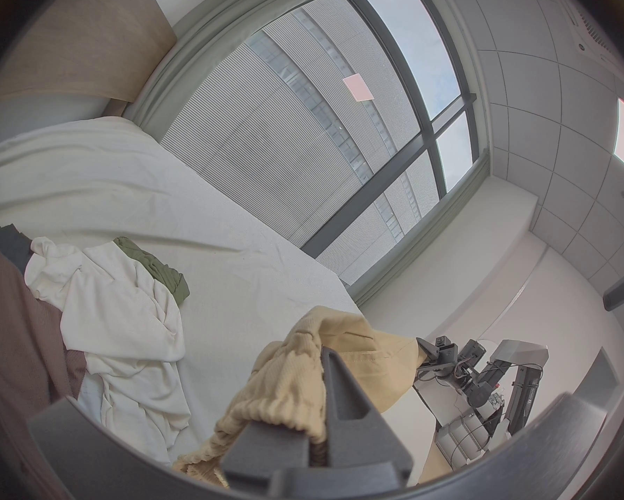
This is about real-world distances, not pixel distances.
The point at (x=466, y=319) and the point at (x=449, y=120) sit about 232.9 centimeters from each other.
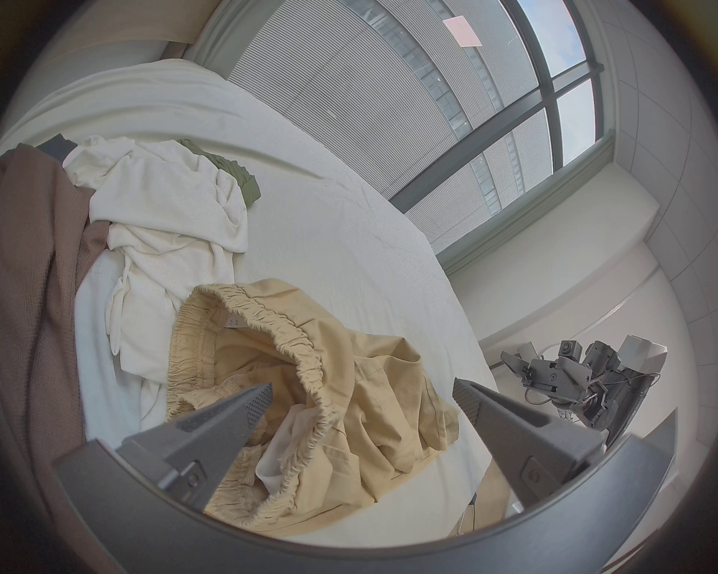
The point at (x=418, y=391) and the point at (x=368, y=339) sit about 9.5 centimeters from each other.
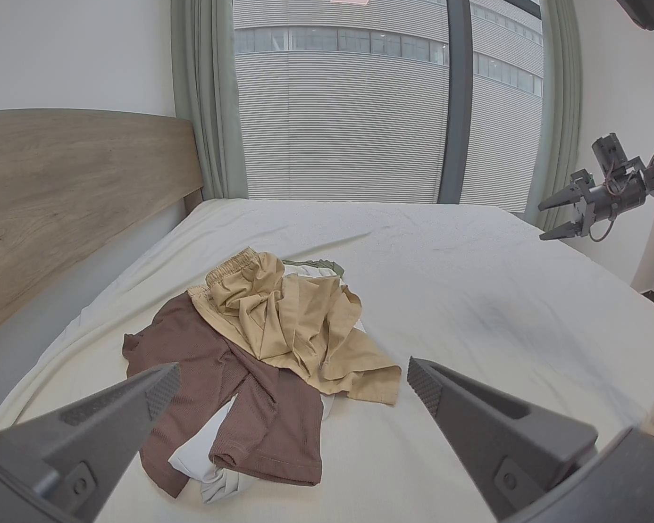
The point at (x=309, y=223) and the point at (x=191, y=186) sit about 66.9 centimeters from each other.
